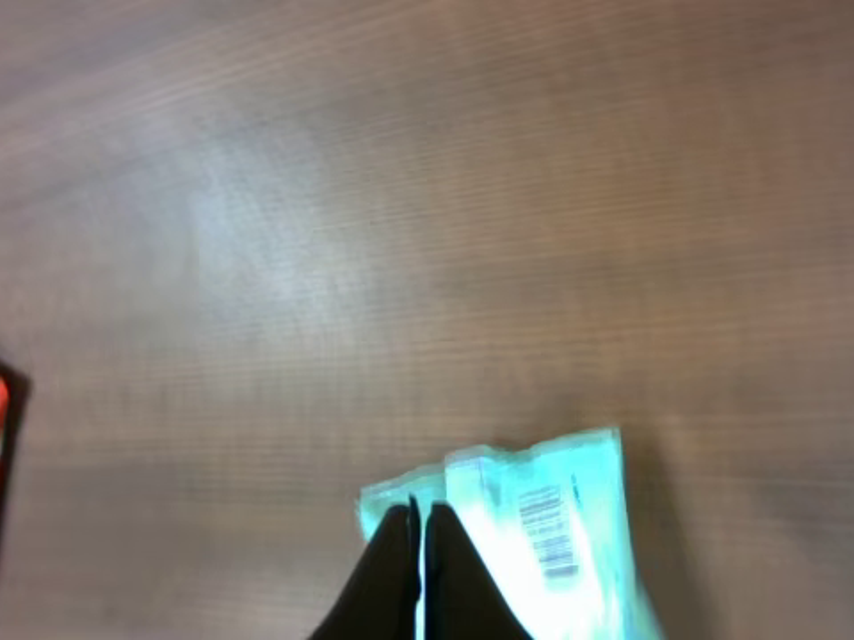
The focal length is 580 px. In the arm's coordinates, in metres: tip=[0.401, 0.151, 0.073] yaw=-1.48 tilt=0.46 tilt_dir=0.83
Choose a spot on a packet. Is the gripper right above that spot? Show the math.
Packet: at (536, 498)
Going straight down, the gripper lands at: (513, 408)
Offset right in the image ≈ 0.009 m
Offset up in the image ≈ -0.020 m
Image right, in the arm's axes = (cos(yaw), sin(yaw)) = (cos(-1.48), sin(-1.48)) = (0.091, -0.996)
Image up, in the arm's axes = (-sin(yaw), cos(yaw)) = (0.996, 0.091)
Move = offset right · image right + offset up · image up = 0.009 · (0.091, -0.996) + (-0.020) · (0.996, 0.091) = (-0.019, -0.011) m
New position = tip + move = (0.401, 0.151) + (-0.019, -0.011) = (0.382, 0.140) m
Distance to move = √((-0.019)² + (-0.011)²) = 0.022 m
Lined up (within 0.02 m)? 0.022 ≥ 0.02, so no
